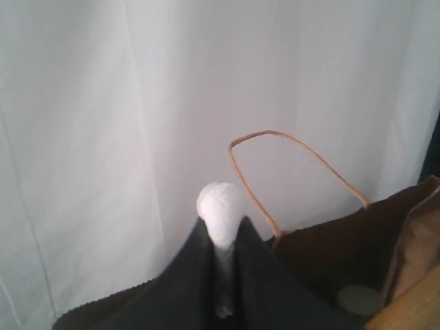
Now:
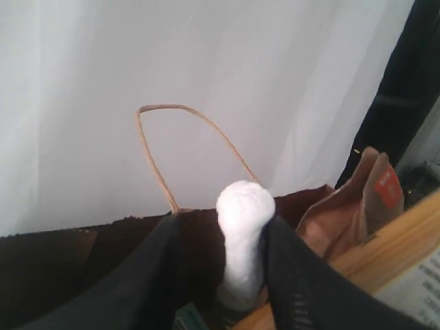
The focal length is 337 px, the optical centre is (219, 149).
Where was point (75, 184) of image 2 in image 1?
[190, 221]
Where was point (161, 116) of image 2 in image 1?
[250, 145]
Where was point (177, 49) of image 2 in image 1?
[251, 83]
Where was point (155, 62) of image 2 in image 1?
[234, 100]
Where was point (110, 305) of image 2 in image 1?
on the gripper
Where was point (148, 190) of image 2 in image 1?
[253, 215]
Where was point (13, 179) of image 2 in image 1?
[142, 226]
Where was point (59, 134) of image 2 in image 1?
[169, 181]
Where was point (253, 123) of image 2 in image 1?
[342, 129]
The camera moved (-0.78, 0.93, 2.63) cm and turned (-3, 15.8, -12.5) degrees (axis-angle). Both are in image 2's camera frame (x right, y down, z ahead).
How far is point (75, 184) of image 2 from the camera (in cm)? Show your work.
In image 1: (190, 221)
Lens distortion: small
With the camera's turn undone = (190, 221) rotated by (3, -15.8, 12.5) degrees = (79, 188)
Disparity in x = 79 - 75 = 4 px, too small to triangulate
Estimated depth ~ 46.5 cm
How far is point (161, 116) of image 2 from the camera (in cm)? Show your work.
In image 1: (250, 145)
Lens distortion: small
With the camera's turn undone = (250, 145) rotated by (3, -15.8, 12.5) degrees = (159, 124)
Disparity in y = 124 - 116 = 8 px, too small to triangulate
Estimated depth ~ 48.9 cm
